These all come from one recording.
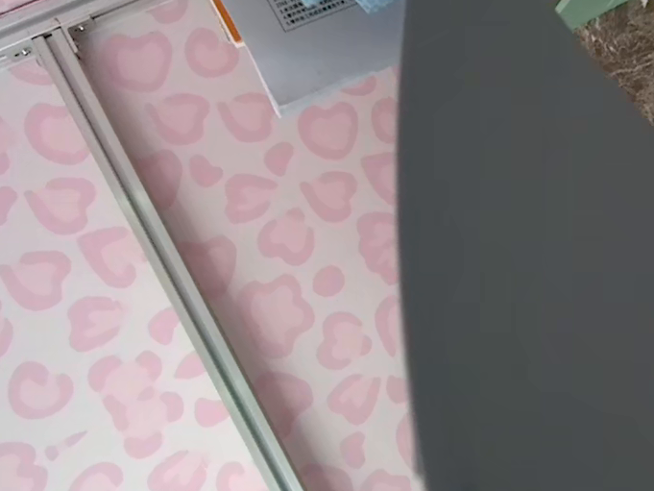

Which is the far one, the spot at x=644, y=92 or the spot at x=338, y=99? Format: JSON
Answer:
{"value": "spot at x=338, y=99"}
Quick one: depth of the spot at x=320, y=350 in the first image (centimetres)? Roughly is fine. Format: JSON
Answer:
{"value_cm": 79}
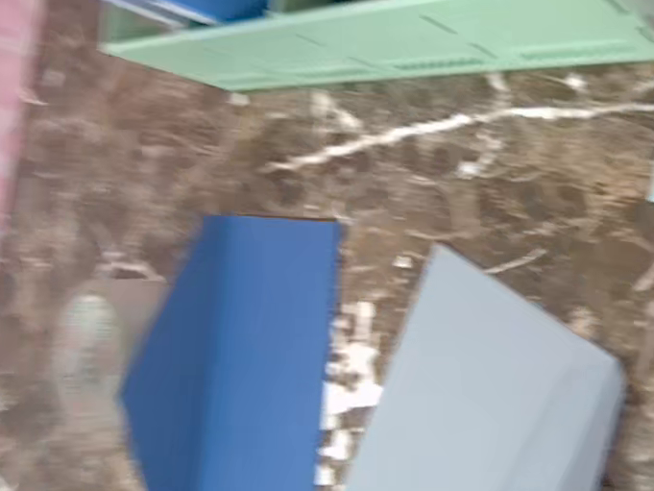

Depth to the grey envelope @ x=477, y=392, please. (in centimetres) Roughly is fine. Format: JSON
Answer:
{"value_cm": 32}
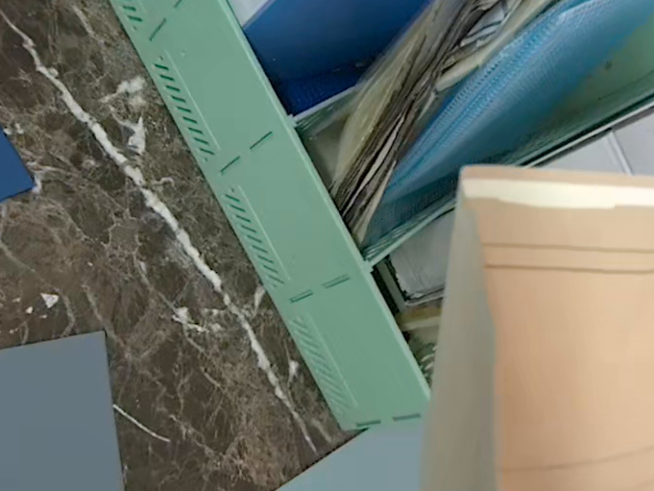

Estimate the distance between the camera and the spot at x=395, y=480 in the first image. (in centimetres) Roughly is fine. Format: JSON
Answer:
{"value_cm": 79}
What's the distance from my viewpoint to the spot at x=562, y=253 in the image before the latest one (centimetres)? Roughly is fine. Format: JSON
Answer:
{"value_cm": 29}
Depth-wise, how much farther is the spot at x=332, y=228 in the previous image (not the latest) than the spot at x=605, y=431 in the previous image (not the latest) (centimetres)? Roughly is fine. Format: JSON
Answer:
{"value_cm": 13}
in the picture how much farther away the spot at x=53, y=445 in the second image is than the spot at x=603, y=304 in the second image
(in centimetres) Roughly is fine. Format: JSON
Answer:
{"value_cm": 36}
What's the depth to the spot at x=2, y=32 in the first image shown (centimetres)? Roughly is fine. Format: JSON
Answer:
{"value_cm": 74}
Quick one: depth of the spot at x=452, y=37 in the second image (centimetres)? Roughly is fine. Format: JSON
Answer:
{"value_cm": 28}
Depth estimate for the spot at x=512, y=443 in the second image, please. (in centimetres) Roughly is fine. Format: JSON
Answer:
{"value_cm": 31}
